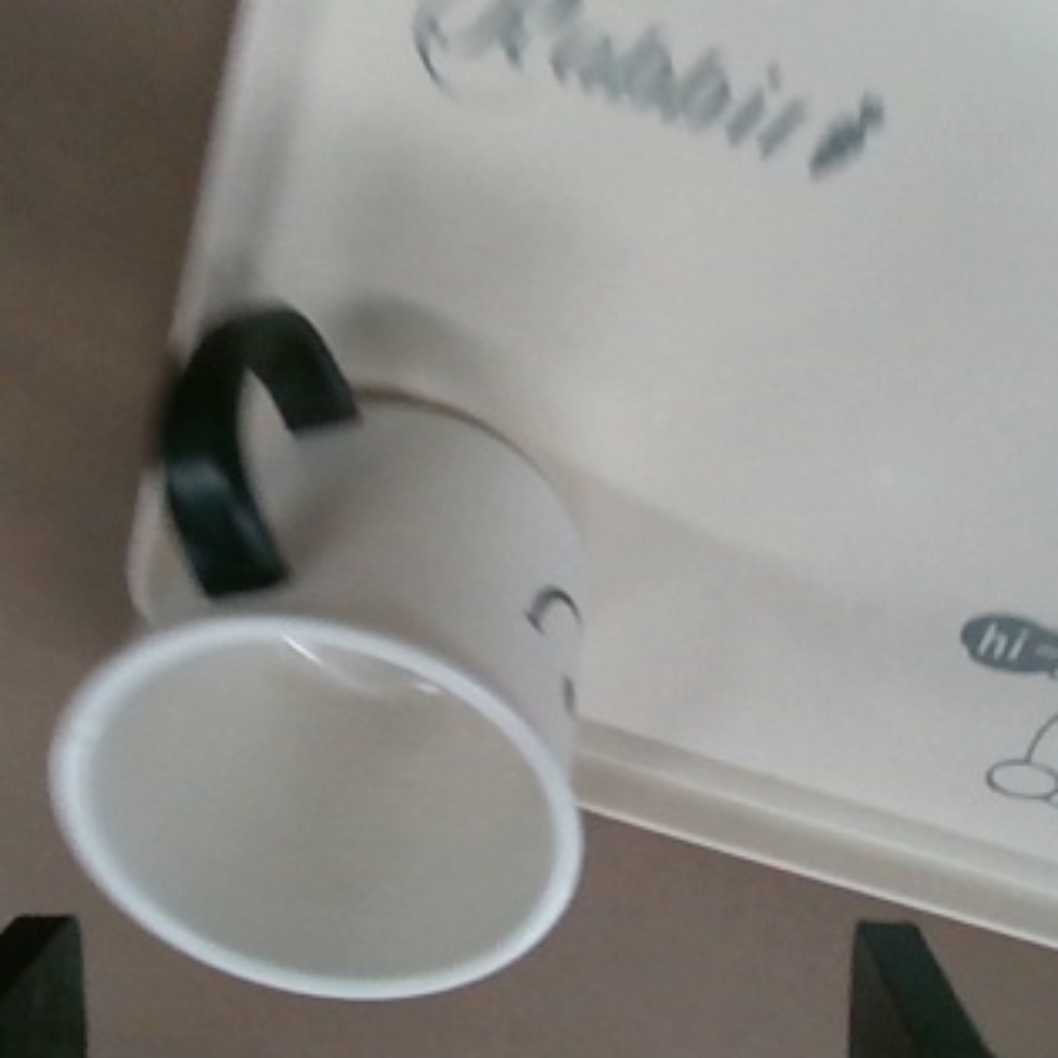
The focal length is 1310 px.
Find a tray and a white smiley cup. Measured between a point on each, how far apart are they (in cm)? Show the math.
Tray: at (1056, 384), depth ≈ 26.8 cm
White smiley cup: at (310, 777), depth ≈ 28.3 cm
Gap across the image ≈ 17.8 cm
Depth gap = 28.3 - 26.8 = 1.5 cm
Straight-line distance = √(gap across the image² + depth gap²) = √(17.8² + 1.5²) = 17.9 cm
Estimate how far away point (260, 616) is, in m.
0.212
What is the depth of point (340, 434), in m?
0.266
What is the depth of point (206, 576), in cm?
21.8
